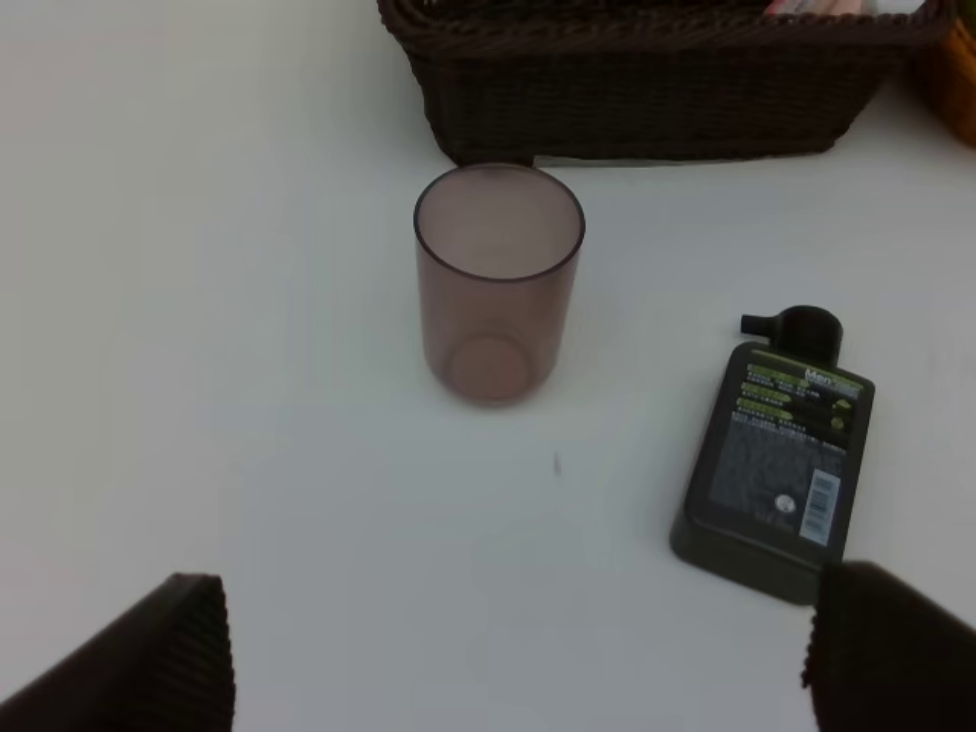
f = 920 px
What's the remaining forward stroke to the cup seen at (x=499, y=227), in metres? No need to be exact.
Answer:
0.30
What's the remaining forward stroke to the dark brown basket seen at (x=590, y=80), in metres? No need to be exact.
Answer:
0.39
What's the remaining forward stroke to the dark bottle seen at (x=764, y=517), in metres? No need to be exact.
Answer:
0.22
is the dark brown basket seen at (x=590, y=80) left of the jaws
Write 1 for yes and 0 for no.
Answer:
0
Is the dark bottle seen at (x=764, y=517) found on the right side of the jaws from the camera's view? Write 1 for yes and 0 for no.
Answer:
1
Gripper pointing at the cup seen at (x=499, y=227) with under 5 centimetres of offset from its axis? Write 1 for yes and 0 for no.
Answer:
1
